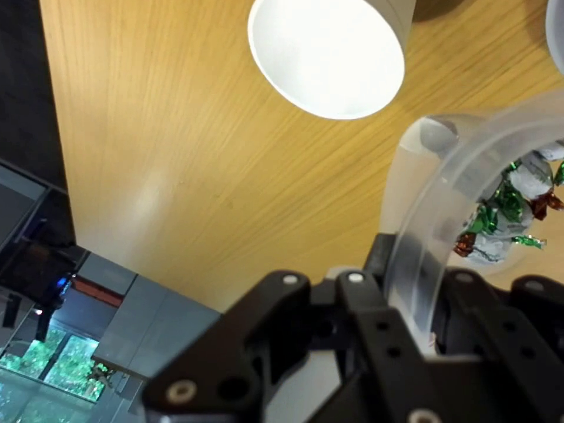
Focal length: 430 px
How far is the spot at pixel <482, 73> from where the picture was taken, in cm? Close to 32.2 centimetres.
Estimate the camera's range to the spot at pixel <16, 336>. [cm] The camera is 399.1 centimetres from the spot at pixel <16, 336>.
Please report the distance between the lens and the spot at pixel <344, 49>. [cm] About 23.0 centimetres.
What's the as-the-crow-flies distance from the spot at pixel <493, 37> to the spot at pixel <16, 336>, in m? Looks like 4.618 metres.
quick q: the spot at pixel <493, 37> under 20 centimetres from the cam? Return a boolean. false
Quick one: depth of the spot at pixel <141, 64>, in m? Approximately 0.494 metres.
